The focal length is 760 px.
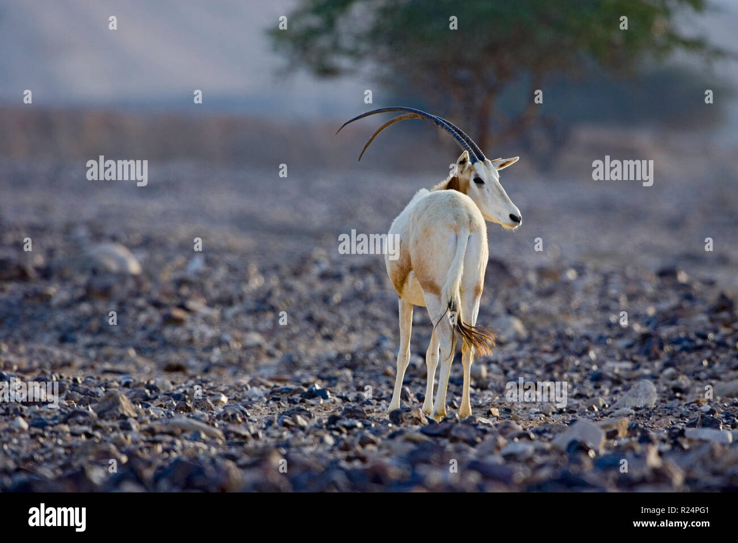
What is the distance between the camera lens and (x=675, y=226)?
19.4 metres

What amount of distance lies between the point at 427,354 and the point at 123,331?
15.0 feet

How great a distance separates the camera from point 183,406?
227 inches

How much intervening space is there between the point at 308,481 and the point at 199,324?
17.6 ft

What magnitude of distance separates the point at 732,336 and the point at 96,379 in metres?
6.40

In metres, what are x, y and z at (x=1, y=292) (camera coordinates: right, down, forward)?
(-4.79, 0.28, 9.84)

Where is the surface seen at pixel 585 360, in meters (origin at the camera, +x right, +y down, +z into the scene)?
(2.25, 0.93, 7.88)

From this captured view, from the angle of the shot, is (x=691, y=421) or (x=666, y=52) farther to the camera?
(x=666, y=52)

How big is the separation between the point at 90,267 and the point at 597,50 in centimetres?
1335

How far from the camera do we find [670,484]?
3.86 m

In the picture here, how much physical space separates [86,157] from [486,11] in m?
22.5

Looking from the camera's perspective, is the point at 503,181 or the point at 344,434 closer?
the point at 344,434

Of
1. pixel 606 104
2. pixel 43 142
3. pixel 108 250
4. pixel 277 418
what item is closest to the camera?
pixel 277 418

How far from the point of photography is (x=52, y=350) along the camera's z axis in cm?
803

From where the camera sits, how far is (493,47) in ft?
61.8

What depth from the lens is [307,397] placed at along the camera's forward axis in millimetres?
6316

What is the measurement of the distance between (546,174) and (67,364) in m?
29.0

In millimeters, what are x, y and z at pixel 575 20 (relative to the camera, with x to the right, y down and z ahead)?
(4713, -5721, 17219)

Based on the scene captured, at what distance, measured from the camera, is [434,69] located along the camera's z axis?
752 inches

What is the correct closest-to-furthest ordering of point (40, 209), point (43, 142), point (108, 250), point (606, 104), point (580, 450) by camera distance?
1. point (580, 450)
2. point (108, 250)
3. point (40, 209)
4. point (43, 142)
5. point (606, 104)

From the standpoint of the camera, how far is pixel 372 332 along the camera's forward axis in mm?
9469

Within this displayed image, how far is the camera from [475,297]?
17.3 ft

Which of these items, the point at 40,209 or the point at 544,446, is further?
the point at 40,209
